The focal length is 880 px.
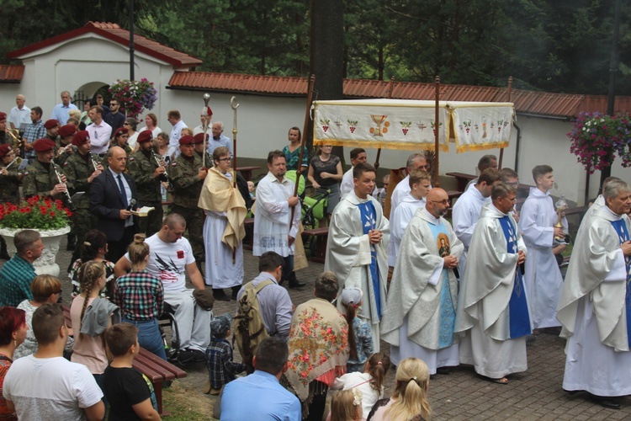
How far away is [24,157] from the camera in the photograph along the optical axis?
58.8ft

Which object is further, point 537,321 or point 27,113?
point 27,113

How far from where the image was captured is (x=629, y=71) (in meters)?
17.6

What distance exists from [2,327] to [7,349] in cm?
17

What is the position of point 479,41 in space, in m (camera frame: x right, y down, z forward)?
(4.25, -4.36, 22.84)

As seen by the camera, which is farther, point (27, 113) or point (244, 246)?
point (27, 113)

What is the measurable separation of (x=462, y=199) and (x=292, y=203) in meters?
2.26

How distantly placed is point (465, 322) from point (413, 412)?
11.5 ft

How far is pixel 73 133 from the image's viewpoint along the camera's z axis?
13.1m

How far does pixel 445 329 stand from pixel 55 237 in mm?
4406

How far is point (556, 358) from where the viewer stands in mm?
9242

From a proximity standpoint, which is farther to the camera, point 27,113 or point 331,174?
point 27,113

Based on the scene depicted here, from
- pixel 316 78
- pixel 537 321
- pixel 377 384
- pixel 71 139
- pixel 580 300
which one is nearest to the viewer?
pixel 377 384

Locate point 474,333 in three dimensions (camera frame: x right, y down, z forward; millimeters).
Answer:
(1539, 1190, 8539)

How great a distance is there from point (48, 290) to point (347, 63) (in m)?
24.6

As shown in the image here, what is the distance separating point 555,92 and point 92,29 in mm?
11806

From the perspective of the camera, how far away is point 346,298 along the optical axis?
23.2ft

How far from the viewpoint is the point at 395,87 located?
1928 cm

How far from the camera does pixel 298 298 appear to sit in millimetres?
10906

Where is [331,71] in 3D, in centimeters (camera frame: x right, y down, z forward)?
(30, -264, 1688)

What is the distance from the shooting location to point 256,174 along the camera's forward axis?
70.6 ft

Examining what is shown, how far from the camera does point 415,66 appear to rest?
2534 centimetres

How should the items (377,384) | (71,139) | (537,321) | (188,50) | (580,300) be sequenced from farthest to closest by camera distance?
1. (188,50)
2. (71,139)
3. (537,321)
4. (580,300)
5. (377,384)
